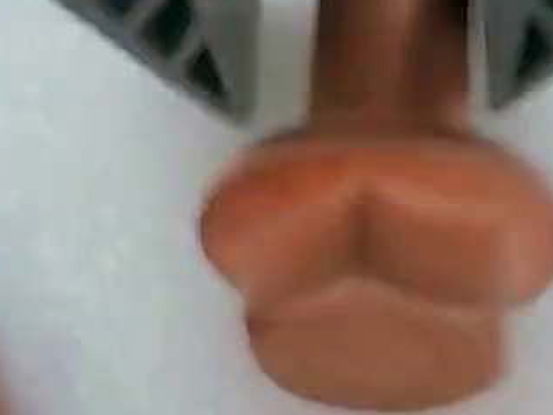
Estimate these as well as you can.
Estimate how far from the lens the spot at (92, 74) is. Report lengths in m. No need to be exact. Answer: About 0.11m.
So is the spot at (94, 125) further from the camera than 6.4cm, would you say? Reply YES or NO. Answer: YES.
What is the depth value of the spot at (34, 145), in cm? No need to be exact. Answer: About 12cm.
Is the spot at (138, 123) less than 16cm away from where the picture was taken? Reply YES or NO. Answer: YES.
